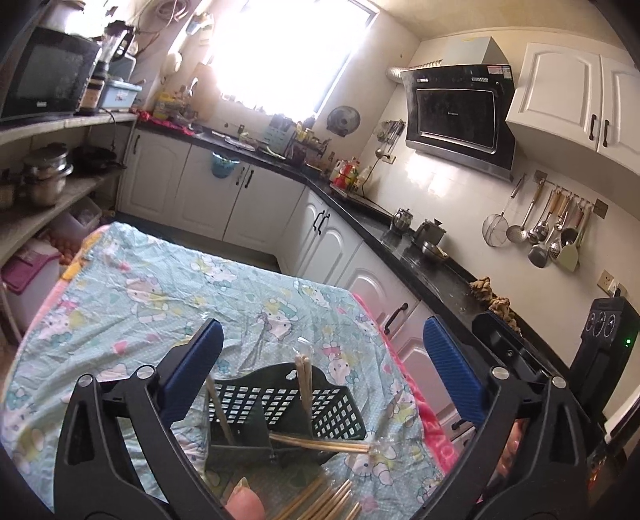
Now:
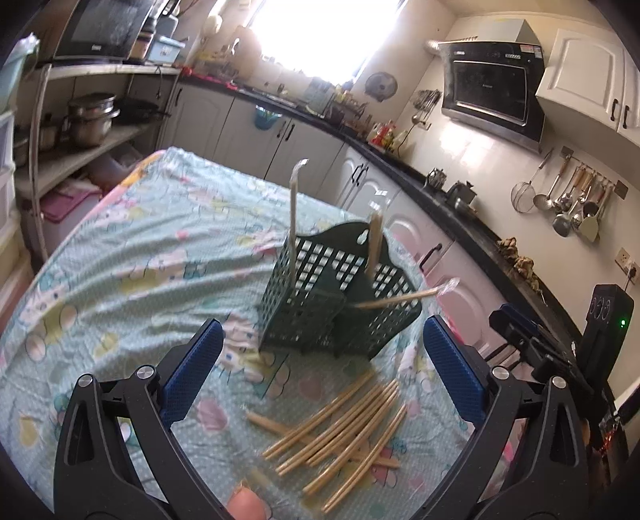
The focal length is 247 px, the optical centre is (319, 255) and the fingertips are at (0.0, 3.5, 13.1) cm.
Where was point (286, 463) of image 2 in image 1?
out of view
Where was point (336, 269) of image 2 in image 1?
[267, 404]
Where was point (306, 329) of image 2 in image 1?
[247, 454]
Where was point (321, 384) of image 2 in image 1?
[267, 498]
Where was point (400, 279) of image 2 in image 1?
[344, 396]
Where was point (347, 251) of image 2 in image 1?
[276, 387]
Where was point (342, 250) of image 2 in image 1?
[271, 388]
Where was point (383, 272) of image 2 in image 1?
[323, 394]
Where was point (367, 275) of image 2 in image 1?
[302, 405]
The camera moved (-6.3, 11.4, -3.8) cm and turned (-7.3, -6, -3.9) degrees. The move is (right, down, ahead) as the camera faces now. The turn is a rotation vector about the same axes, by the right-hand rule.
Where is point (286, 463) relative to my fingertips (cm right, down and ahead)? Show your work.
In image 1: out of view, so can't triangulate
Estimated depth ≈ 16.9 cm
Right of the camera ≈ -3.1 cm
Down from the camera ≈ 19.6 cm
Offset = (right, down, depth) - fingertips = (-3.1, 19.6, 16.9) - (0.0, 3.5, 13.1) = (-3.1, 16.1, 3.8) cm
Between the fingers? no
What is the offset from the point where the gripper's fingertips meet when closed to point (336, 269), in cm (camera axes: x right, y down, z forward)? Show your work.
In image 1: (267, 404)
Lens distortion: too large to triangulate
Estimated depth ≈ 30.9 cm
Right of the camera = (x - centre x) × depth / focal length = (336 - 319) × 30.9 / 247 = 2.1 cm
Down from the camera = (y - centre y) × depth / focal length = (269 - 255) × 30.9 / 247 = 1.8 cm
Offset = (right, down, depth) - fingertips = (2.1, 1.8, 30.9) - (0.0, 3.5, 13.1) = (2.1, -1.7, 17.8) cm
Between the fingers? no
